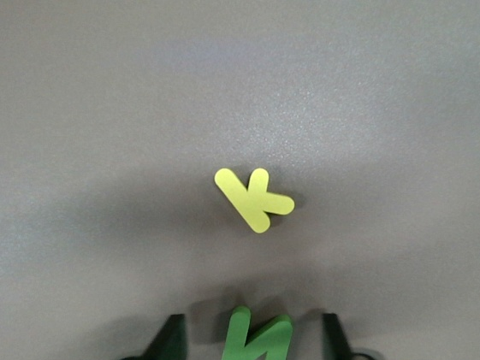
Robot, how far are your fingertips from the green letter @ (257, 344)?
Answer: 1.2 centimetres
